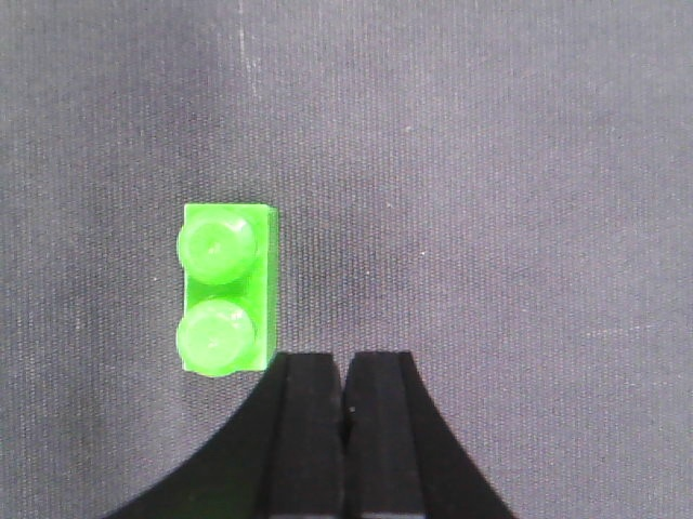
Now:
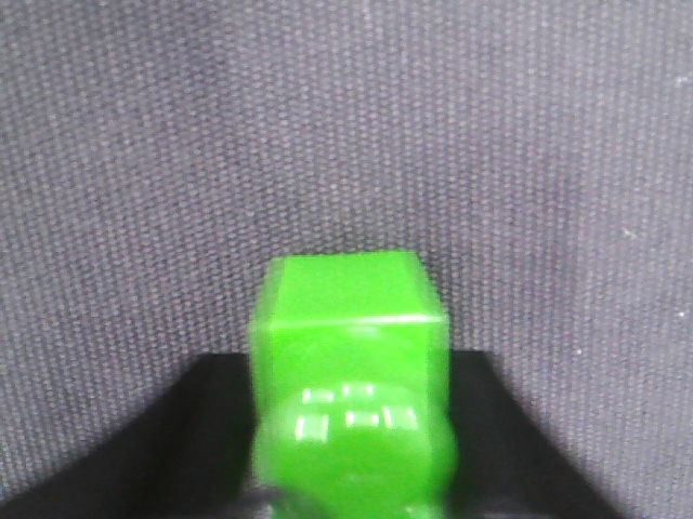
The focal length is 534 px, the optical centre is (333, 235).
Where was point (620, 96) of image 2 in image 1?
[382, 129]
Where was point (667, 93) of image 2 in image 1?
[404, 129]
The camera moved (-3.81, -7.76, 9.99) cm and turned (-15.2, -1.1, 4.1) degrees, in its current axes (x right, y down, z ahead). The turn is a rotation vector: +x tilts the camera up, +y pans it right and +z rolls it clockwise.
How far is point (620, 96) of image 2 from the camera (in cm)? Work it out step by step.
Same point in image 1: (382, 129)
Lens distortion: small
Corrected for the turn = (382, 129) rotated by (15.2, 1.1, -4.1) degrees = (384, -35)
Disparity in x = 384 - 620 = -236 px
Pixels from centre = 384 - 333 = 51 px
Depth = (focal length * move right - pixels from centre * move ahead) / disparity = (534 * (-3.81) - 51 * 9.99) / (-236) = (-2034.54 - 509.49) / (-236) = -2544.03 / (-236) = 10.8 cm
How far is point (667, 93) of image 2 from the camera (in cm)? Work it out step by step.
Same point in image 1: (404, 129)
Lens distortion: small
Corrected for the turn = (404, 129) rotated by (15.2, 1.1, -4.1) degrees = (408, -37)
Disparity in x = 408 - 667 = -259 px
Pixels from centre = 408 - 333 = 75 px
Depth = (focal length * move right - pixels from centre * move ahead) / disparity = (534 * (-3.81) - 75 * 9.99) / (-259) = (-2034.54 - 749.25) / (-259) = -2783.79 / (-259) = 10.7 cm
